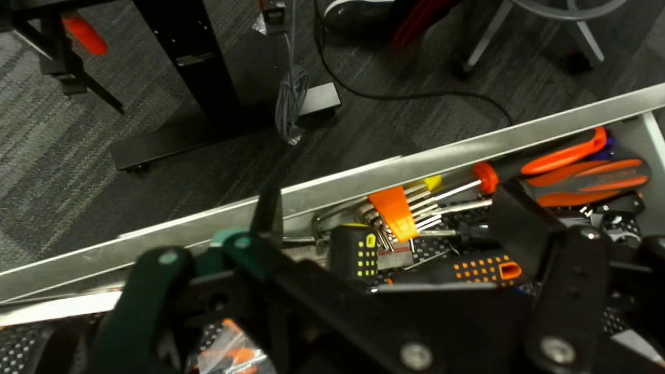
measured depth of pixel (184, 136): 1013 mm
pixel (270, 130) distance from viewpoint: 1061 mm
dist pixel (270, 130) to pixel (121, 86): 433 mm
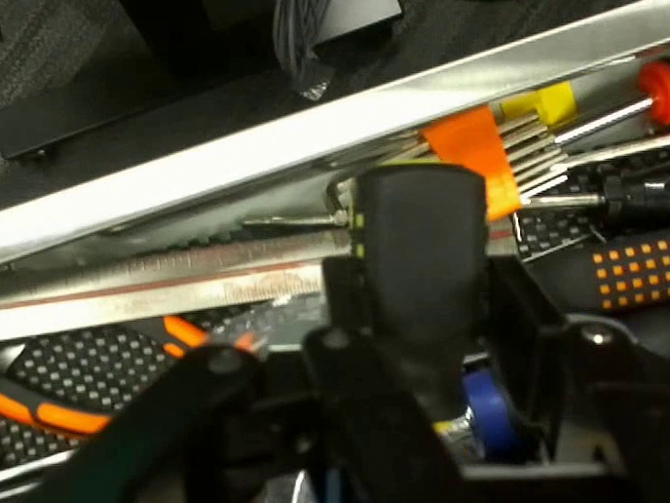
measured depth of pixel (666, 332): 286 mm
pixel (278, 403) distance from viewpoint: 111 mm
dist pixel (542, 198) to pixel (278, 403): 242 mm
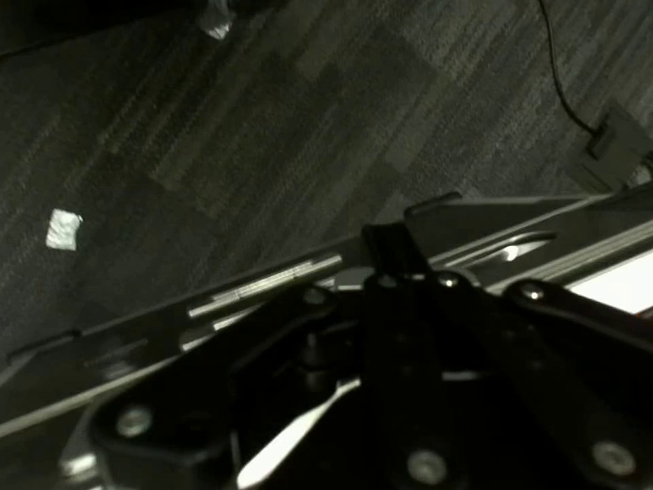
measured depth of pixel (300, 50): 1007 mm
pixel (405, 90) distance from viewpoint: 1055 mm
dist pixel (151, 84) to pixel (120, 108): 74 mm
